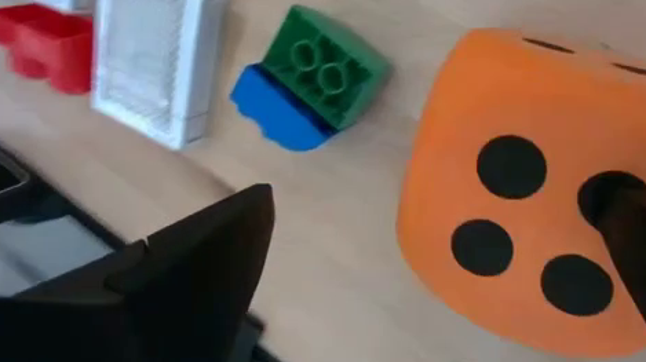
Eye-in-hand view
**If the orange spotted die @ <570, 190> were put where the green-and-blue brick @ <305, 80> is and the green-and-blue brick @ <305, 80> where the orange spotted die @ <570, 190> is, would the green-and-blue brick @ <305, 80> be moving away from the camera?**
no

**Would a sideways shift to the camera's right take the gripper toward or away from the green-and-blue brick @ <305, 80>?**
away from

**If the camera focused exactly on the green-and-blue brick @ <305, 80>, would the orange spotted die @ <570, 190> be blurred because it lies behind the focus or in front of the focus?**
in front of the focus

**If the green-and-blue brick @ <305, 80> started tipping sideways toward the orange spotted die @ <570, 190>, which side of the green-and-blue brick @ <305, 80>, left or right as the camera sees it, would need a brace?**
right

